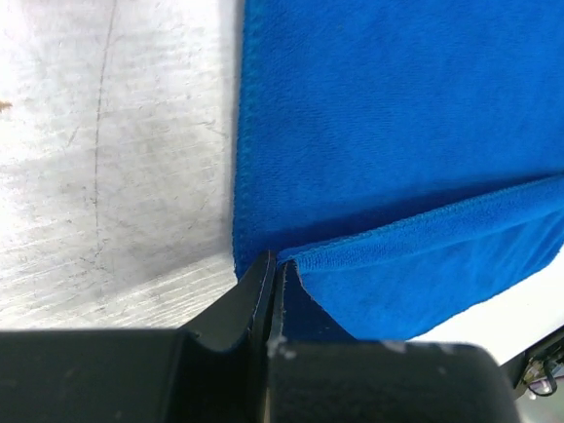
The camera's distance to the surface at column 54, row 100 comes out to 11 centimeters.
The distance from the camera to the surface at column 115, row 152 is 12 centimeters.
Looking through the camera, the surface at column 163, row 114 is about 12 centimeters away.
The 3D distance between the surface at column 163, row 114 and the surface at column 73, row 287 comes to 7 centimeters.
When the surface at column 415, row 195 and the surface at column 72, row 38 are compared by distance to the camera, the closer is the surface at column 72, row 38.
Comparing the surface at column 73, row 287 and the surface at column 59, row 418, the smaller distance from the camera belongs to the surface at column 59, row 418.
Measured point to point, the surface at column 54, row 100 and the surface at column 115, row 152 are 2 centimeters apart.
